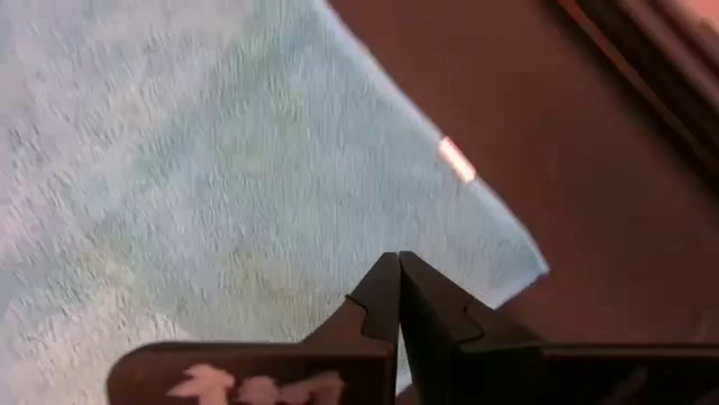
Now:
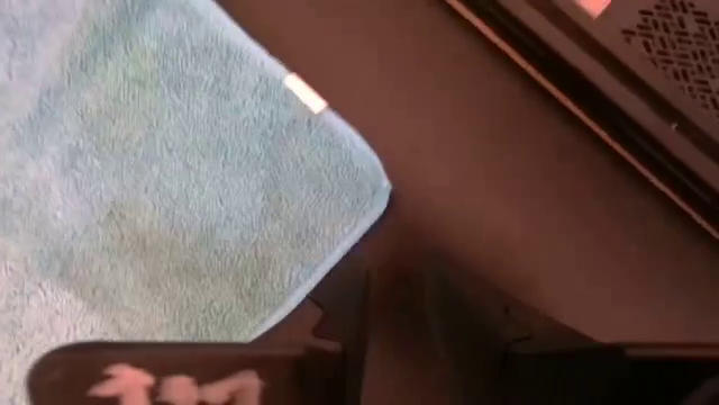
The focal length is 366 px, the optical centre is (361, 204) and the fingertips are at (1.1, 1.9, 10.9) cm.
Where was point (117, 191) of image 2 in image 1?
[245, 230]
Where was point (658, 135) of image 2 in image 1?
out of view
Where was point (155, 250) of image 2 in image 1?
[281, 296]
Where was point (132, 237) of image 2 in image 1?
[256, 280]
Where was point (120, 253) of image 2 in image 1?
[243, 295]
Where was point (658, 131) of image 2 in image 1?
out of view
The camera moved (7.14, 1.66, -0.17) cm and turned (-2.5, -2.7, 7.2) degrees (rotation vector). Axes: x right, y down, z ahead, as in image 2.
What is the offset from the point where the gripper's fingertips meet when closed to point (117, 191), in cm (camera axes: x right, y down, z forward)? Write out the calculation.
Same point in image 1: (245, 230)
Lens distortion: small
Without the rotation = (245, 230) rotated by (2.5, 2.7, -7.2) degrees = (267, 227)
Disparity in x = 267 - 117 = 150 px
Pixels from centre = 267 - 361 = -94 px
Depth = (focal length * move right - pixels from centre * move ahead) / disparity = (366 * 7.14 - (-94) * (-0.17)) / 150 = (2613.24 - 15.98) / 150 = 2597.26 / 150 = 17.3 cm
Right of the camera ≈ -11.7 cm
Down from the camera ≈ -0.6 cm
Offset = (right, down, depth) - fingertips = (-11.7, -0.6, 17.3) - (1.1, 1.9, 10.9) = (-12.8, -2.5, 6.4) cm
Between the fingers? no
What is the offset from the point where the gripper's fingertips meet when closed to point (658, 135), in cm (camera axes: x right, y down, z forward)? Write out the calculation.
Same point in image 1: out of view, so can't triangulate
Depth ≈ 14.5 cm
Right of the camera ≈ 12.0 cm
Down from the camera ≈ -2.8 cm
Offset = (right, down, depth) - fingertips = (12.0, -2.8, 14.5) - (1.1, 1.9, 10.9) = (10.9, -4.7, 3.6) cm
Between the fingers? no
